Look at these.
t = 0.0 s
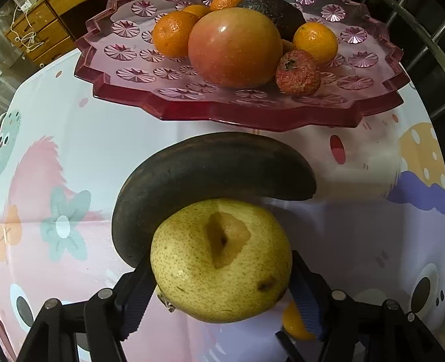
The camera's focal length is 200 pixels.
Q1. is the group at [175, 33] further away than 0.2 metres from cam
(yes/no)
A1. No

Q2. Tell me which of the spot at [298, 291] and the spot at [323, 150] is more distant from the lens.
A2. spot at [323, 150]

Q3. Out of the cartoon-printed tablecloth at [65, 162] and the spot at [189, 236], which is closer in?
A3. spot at [189, 236]

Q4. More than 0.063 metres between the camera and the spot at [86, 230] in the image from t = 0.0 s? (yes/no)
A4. Yes

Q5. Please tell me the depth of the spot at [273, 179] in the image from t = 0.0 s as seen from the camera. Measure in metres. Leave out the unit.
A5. 0.095

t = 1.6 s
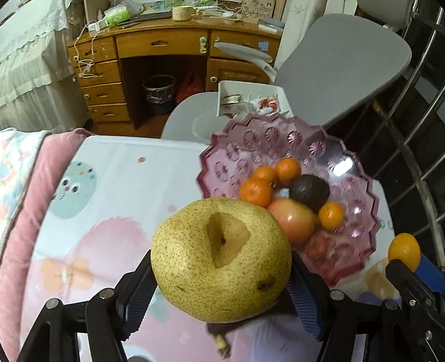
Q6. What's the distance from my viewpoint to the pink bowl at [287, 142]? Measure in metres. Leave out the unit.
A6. 0.344

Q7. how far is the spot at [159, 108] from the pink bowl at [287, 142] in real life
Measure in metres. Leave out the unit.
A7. 1.238

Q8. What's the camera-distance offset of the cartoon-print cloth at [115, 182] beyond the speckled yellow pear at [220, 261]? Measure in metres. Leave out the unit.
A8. 0.227

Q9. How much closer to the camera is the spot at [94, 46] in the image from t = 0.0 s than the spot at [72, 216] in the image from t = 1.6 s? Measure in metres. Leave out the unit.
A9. 0.153

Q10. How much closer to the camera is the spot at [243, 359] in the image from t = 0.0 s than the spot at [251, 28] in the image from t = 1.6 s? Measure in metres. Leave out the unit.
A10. 0.653

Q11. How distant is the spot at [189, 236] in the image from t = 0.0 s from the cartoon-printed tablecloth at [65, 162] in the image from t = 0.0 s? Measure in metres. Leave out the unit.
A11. 0.162

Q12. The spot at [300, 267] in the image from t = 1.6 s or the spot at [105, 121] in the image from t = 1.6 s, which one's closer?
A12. spot at [300, 267] in the image from t = 1.6 s

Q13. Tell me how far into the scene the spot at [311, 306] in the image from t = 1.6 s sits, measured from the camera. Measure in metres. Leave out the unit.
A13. 0.069

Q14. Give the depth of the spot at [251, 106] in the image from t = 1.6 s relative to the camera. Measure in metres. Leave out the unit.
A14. 0.724

